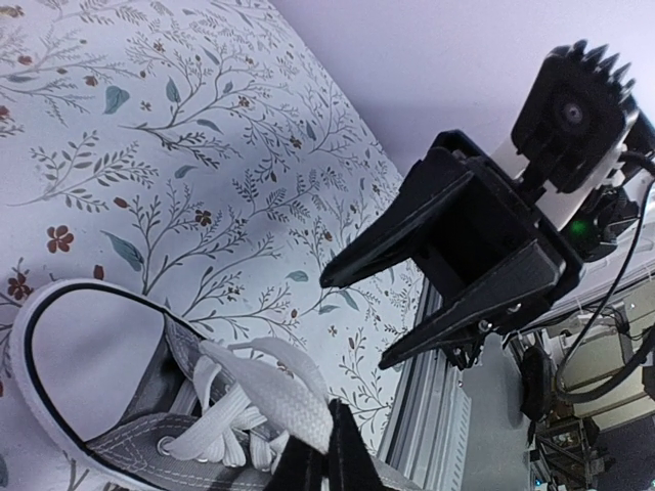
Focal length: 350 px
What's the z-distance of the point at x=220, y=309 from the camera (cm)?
approx. 21.5 centimeters

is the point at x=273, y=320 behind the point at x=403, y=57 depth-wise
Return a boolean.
false

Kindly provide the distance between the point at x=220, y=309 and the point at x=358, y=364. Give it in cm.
approx. 14.2 centimeters

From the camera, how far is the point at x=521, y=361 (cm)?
approx. 79.7 centimeters

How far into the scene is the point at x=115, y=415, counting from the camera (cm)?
approx. 10.5 centimeters

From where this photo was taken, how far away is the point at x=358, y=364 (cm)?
approx. 29.6 centimeters

